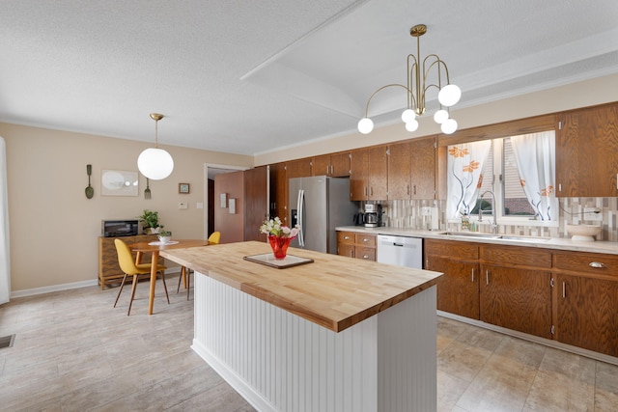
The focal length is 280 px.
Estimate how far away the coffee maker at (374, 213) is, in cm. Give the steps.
Edges: (373, 203), (373, 227)
Real span ≈ 34.9 cm
Span in pixels = 227 − 203 = 24 px
Depth = focal length × real span ÷ span in pixels = 280 × 34.9 ÷ 24 = 407.2 cm
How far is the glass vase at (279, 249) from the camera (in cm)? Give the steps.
Edges: (279, 236), (279, 259)
Real span ≈ 15.7 cm
Span in pixels = 259 − 236 = 23 px
Depth = focal length × real span ÷ span in pixels = 280 × 15.7 ÷ 23 = 191.1 cm
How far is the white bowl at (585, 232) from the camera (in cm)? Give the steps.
Edges: (566, 228), (601, 230)
Real span ≈ 30.5 cm
Span in pixels = √((601 − 566)² + (230 − 228)²) = 35 px
Depth = focal length × real span ÷ span in pixels = 280 × 30.5 ÷ 35 = 244.0 cm
